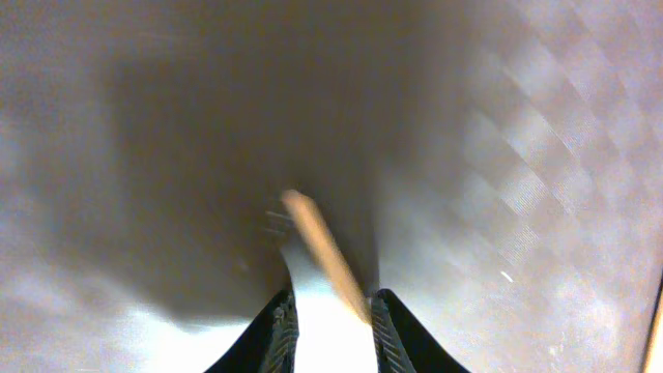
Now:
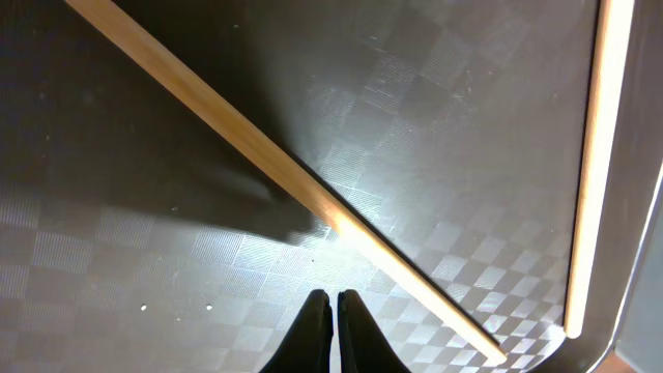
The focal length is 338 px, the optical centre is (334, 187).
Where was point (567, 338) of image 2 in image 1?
out of view
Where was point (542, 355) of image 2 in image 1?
out of view
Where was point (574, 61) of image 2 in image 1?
[634, 343]
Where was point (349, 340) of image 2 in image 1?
on the gripper
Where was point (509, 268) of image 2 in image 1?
out of view
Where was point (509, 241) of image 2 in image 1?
out of view
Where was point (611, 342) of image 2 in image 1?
out of view
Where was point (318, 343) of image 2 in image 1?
on the gripper
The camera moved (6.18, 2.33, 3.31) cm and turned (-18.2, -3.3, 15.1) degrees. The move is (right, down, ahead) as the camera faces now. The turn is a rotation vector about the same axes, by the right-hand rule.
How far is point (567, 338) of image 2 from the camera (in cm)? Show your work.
In image 1: out of view, so can't triangulate
Depth ≈ 18.9 cm
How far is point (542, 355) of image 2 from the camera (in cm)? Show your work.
In image 1: out of view, so can't triangulate
Depth ≈ 19.6 cm
